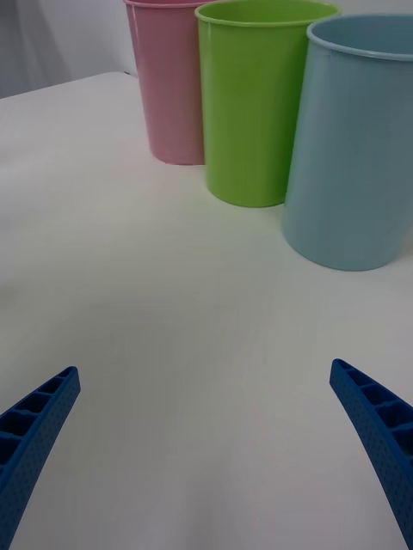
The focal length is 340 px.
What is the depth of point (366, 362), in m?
0.315
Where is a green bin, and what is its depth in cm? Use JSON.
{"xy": [253, 67], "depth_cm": 35.5}
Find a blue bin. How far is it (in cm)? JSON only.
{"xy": [350, 186], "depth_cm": 32.4}
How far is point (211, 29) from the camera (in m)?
0.353
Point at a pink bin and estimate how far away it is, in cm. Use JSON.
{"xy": [165, 43], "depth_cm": 44.4}
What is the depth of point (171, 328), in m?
0.347
